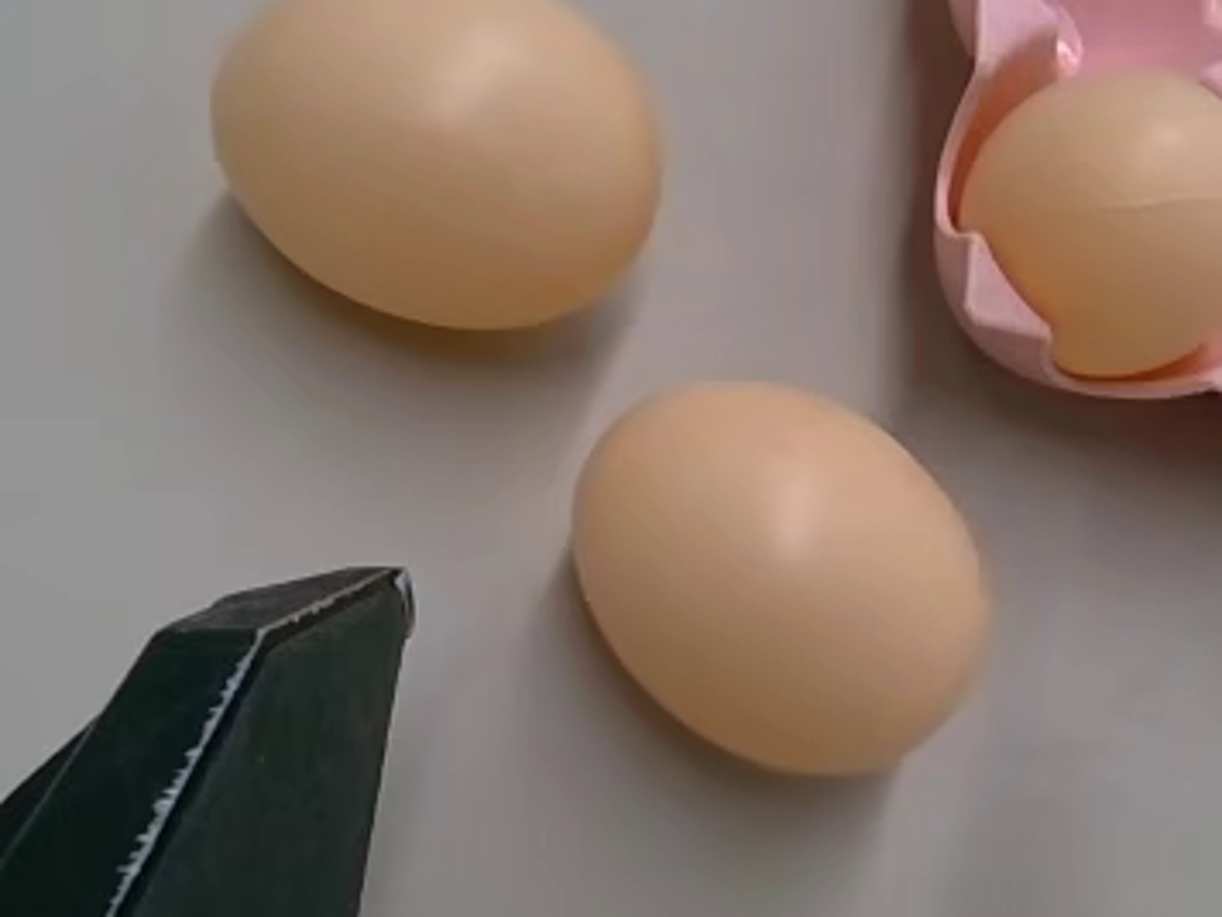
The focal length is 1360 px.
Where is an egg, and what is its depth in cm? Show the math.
Position in the image: (434, 135)
Opposite edges: (222, 70), (652, 213)
Span in the image = √((652 − 222)² + (213 − 70)²) = 453 px
True span ≈ 4.5 cm
Depth = focal length × true span ÷ span in the image = 1360 × 4.5 ÷ 453 = 13.5 cm
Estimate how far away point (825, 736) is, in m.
0.131
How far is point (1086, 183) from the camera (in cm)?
16.0
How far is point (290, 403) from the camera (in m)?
0.144
